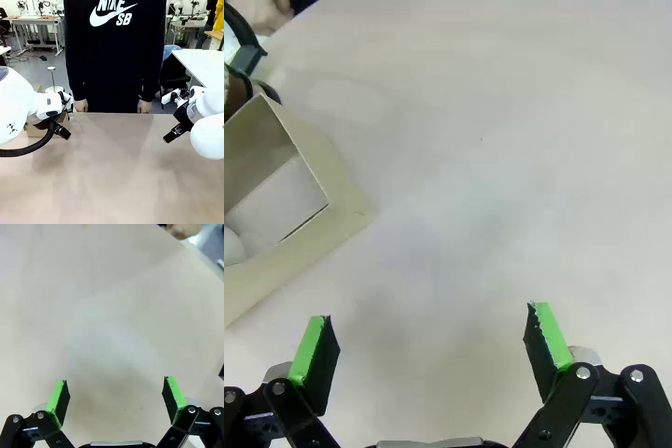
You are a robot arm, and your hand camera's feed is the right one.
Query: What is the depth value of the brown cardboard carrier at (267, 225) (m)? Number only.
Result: 0.251
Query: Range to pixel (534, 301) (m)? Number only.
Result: 0.233
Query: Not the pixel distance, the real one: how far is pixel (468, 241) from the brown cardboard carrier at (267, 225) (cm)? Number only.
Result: 16.4
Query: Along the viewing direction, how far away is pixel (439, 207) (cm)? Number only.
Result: 24.3
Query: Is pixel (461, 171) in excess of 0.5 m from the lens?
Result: No.
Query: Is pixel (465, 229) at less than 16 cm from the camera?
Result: No.
